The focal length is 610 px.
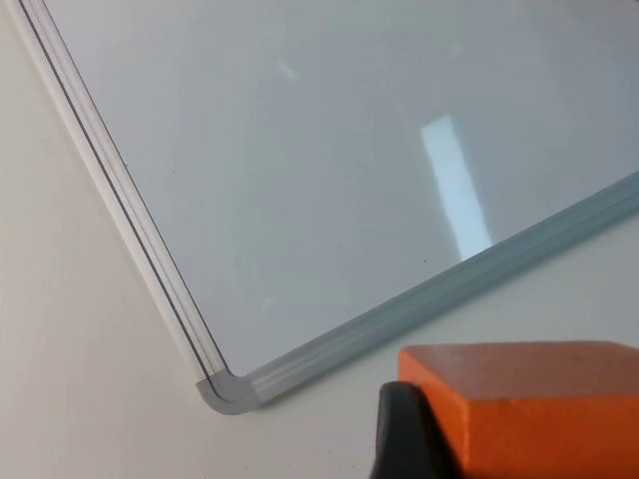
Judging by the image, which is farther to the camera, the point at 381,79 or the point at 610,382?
the point at 381,79

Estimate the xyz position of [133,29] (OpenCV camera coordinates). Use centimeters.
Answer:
(-9.9, -11.5, 32.2)

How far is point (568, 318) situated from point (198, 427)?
0.207 m

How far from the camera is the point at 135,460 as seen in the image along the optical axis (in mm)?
310

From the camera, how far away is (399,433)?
0.298ft

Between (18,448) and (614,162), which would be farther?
(614,162)

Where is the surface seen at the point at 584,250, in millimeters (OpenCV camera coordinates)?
(145, 0, 343)

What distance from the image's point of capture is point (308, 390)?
32.1 centimetres

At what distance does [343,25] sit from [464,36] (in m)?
0.067

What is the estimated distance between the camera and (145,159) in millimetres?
317

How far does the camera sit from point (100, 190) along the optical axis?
316 millimetres

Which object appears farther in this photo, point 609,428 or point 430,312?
point 430,312

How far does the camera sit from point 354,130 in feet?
1.082

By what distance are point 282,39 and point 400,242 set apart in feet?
0.414

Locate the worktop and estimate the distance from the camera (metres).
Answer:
[60, 330], 0.311 metres

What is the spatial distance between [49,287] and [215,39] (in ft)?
0.506

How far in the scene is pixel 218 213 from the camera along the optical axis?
0.319 metres

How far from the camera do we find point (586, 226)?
1.126 feet

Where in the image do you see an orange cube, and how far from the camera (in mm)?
(529, 409), 97 mm
